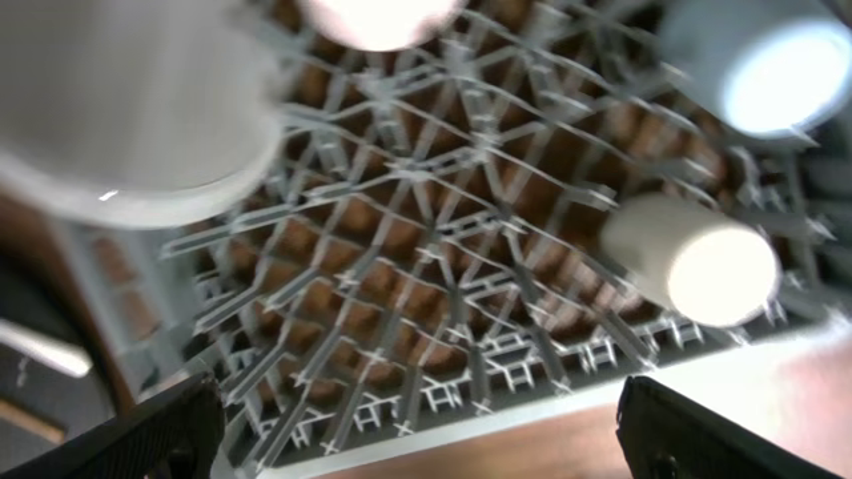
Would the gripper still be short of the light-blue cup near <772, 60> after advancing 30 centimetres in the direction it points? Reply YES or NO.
NO
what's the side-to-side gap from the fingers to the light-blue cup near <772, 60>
right: 167 millimetres
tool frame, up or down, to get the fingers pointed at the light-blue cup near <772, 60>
up
